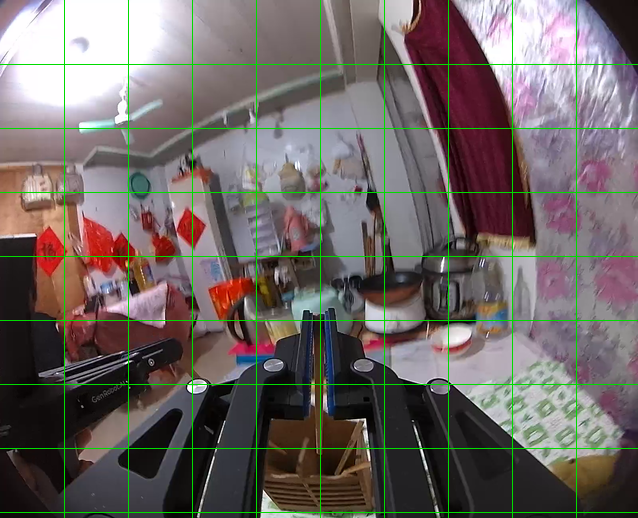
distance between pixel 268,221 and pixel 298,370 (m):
2.15
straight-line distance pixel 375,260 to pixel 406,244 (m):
0.35
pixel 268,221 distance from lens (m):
2.15
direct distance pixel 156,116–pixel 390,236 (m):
2.45
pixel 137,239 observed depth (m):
2.32
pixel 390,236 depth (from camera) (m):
2.15
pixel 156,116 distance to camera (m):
1.59
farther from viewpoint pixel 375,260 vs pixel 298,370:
pixel 375,260
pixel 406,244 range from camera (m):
2.13
